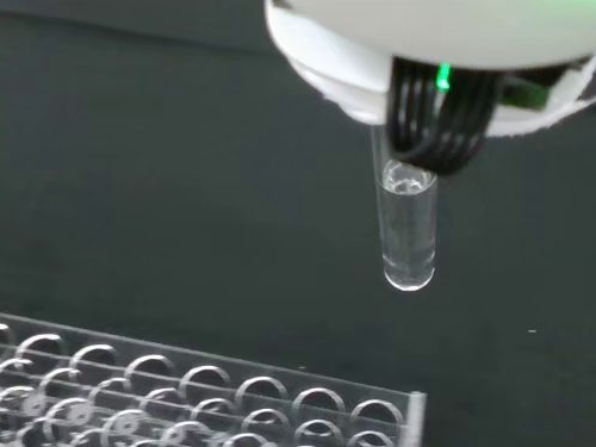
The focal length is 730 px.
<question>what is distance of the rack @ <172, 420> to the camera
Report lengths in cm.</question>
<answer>~35.8 cm</answer>
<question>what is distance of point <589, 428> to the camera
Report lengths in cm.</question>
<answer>~36.1 cm</answer>
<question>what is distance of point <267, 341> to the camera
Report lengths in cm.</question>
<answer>~38.9 cm</answer>
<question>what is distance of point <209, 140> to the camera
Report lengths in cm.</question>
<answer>~47.9 cm</answer>
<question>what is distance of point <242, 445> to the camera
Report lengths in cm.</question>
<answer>~34.9 cm</answer>
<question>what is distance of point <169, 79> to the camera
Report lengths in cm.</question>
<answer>~51.4 cm</answer>
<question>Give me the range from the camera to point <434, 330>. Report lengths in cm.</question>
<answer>~39.4 cm</answer>
